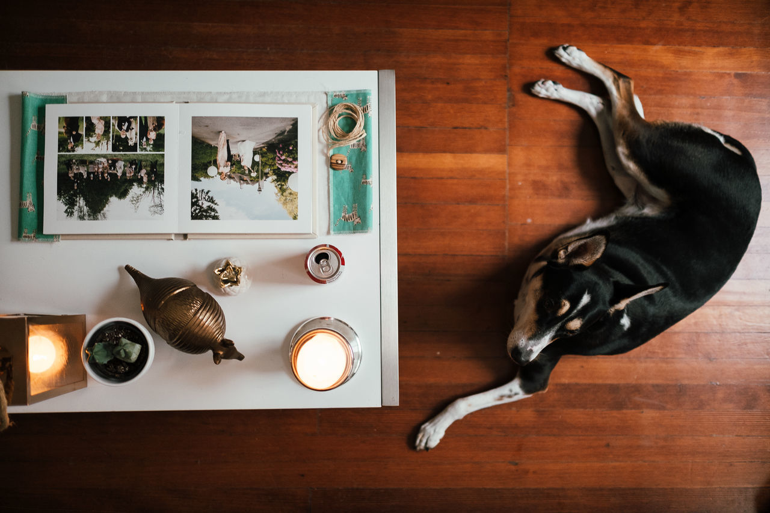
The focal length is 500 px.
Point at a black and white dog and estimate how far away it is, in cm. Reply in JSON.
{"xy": [628, 243], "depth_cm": 112.9}
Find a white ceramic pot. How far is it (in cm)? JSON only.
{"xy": [142, 358], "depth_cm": 80.9}
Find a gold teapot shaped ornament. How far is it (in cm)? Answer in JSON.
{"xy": [184, 316], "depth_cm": 77.4}
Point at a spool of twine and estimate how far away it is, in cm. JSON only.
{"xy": [338, 131], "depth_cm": 88.3}
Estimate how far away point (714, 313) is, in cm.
133.4
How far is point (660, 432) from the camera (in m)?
1.333
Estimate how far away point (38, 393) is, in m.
0.795
